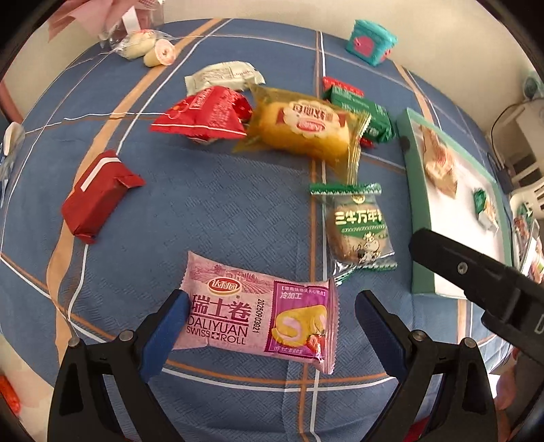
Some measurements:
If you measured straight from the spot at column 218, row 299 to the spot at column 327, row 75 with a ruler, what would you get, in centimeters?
30.3 centimeters

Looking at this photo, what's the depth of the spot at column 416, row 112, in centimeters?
24.3 centimeters

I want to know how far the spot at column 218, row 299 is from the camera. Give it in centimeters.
10.6 centimeters

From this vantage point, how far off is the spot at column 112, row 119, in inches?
6.3 inches

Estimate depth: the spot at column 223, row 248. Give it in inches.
5.7 inches

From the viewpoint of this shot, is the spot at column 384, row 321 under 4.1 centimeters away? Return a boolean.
false

